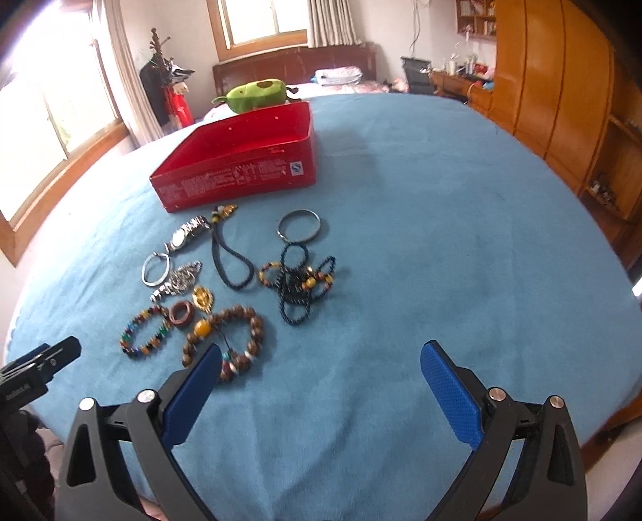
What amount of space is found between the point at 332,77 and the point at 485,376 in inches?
100.82

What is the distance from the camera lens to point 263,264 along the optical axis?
248 mm

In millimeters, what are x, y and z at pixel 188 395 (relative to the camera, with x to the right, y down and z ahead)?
(-48, 45, 72)

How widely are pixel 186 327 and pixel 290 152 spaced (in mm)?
233

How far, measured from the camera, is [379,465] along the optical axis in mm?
129

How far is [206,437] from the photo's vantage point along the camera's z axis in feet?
0.49

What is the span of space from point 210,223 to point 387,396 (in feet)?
0.93

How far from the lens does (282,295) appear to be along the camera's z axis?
0.719 ft

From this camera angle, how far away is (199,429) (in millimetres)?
152

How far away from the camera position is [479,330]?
18.1cm

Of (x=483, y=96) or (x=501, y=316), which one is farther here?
(x=483, y=96)

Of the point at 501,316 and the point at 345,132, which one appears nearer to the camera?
the point at 501,316

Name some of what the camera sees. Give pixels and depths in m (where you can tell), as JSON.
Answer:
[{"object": "tangled dark bead string", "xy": [299, 281]}, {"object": "multicoloured bead bracelet", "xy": [147, 333]}, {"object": "green plush toy", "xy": [257, 95], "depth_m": 0.553}, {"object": "brown wooden bead bracelet", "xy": [225, 341]}, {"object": "small gold pendant", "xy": [204, 299], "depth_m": 0.225}, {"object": "open red tin box", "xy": [241, 168], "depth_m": 0.292}]

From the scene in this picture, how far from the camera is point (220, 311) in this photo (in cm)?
21.8

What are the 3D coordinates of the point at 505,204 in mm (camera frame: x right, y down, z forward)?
(271, -100, 275)

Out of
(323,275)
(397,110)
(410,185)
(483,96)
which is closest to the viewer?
(323,275)

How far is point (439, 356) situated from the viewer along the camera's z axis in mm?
91

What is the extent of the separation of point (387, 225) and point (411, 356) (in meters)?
0.15
